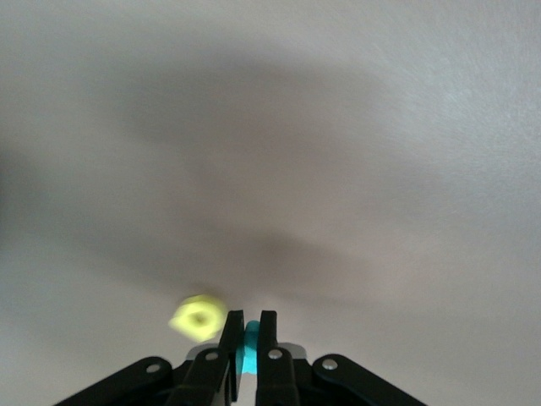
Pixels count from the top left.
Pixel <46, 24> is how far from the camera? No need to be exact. 15 centimeters.
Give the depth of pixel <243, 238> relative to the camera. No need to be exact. 18 centimeters.
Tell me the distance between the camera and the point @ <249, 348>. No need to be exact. 15 centimeters.
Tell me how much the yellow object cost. The photo doesn't show what the yellow object cost, so I can't tell.
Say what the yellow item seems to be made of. It looks like plastic, though it's too blurry to be certain.
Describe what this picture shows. A black two-jaw gripper holds a teal object above a plain greyish surface with soft shadows, and a blurry yellow object with a round raised part lies just beyond its left jaw.
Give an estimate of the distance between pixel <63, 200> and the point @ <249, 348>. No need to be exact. 14 centimeters.
